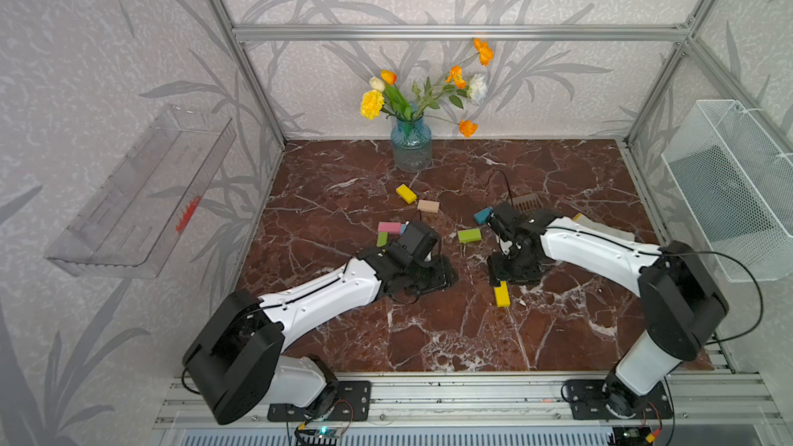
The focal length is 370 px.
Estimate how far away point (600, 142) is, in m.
1.23
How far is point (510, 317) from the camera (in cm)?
86.7
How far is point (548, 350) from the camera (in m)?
0.82
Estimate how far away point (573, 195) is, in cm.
109.4
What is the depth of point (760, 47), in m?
0.78
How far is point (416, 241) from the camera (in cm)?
65.8
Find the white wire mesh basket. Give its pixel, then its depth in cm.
(773, 231), 60.9 cm
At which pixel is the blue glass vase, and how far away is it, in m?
(411, 141), 1.059 m
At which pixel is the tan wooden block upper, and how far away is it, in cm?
(425, 206), 105.9 cm
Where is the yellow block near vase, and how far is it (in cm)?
(404, 191), 109.2 cm
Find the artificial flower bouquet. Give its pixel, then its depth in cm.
(380, 99), 92.4 cm
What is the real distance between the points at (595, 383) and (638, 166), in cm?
72.7
